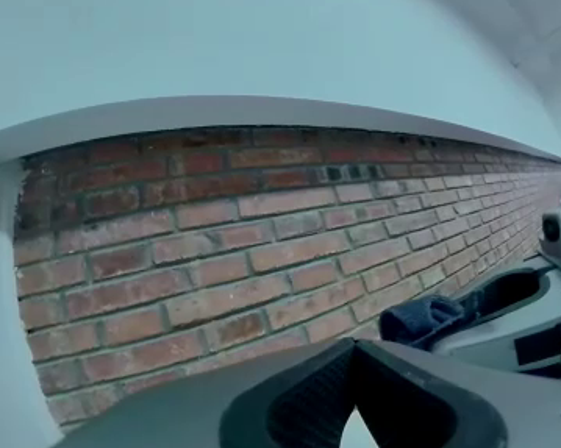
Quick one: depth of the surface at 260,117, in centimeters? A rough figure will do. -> 51
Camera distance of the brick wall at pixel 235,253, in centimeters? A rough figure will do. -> 49
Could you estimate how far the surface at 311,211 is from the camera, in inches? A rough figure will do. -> 22
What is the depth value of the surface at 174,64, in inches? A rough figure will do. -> 16
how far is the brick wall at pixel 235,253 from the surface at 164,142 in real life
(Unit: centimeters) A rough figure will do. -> 29
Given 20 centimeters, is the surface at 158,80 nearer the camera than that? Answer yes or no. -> no
